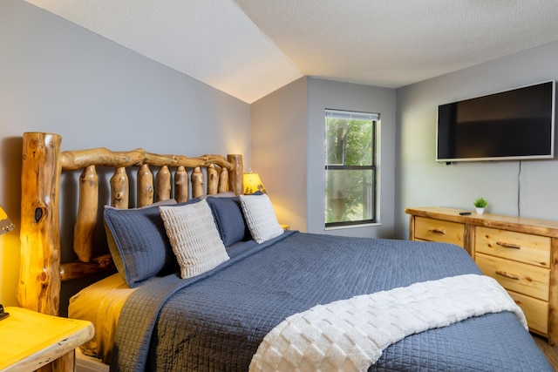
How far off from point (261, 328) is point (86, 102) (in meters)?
1.56

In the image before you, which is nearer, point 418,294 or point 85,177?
point 418,294

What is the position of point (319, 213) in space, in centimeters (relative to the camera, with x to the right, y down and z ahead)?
(45, 31, 346)

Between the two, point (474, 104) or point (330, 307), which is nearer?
point (330, 307)

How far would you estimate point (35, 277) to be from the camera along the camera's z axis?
4.56 feet

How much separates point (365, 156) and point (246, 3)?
2.39 meters

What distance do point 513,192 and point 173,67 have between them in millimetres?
3076

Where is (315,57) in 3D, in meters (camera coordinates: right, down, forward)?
(0.33, -1.18, 2.85)

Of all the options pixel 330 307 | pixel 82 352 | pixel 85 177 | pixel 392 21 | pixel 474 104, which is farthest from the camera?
pixel 474 104

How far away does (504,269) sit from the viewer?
2.42m

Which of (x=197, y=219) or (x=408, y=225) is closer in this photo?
(x=197, y=219)

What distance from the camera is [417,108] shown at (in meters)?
3.62

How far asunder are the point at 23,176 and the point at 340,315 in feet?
4.86

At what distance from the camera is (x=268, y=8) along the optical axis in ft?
6.73

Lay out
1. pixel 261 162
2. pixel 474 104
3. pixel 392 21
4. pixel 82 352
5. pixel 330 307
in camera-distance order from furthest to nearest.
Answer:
pixel 261 162 → pixel 474 104 → pixel 392 21 → pixel 82 352 → pixel 330 307

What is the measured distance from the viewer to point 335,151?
3.69 meters

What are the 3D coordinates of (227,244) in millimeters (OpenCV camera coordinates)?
(-350, 394, 2086)

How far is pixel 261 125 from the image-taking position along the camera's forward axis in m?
3.62

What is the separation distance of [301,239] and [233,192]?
3.00 feet

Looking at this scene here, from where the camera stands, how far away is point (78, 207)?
1684 mm

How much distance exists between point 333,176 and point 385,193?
0.74m

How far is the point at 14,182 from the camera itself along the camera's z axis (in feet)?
4.74

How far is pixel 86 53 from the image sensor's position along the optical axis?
1.75 meters
